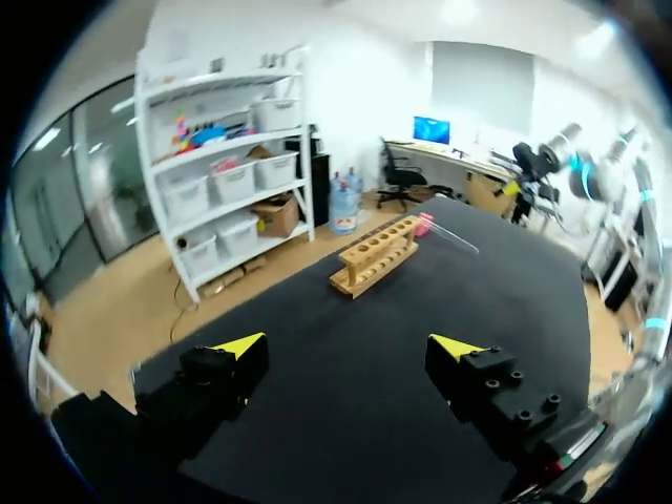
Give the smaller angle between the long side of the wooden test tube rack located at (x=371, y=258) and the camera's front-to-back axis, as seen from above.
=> 49°
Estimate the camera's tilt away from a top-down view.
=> 56°
